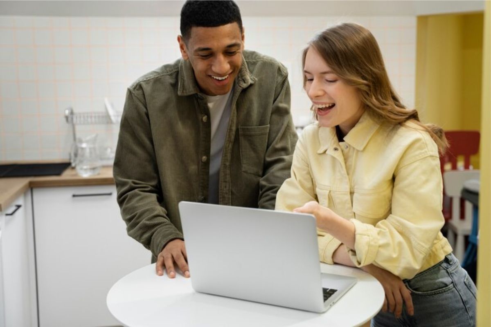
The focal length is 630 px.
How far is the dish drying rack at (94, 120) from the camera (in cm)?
361.9
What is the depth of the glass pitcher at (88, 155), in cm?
341.2
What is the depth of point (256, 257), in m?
1.25
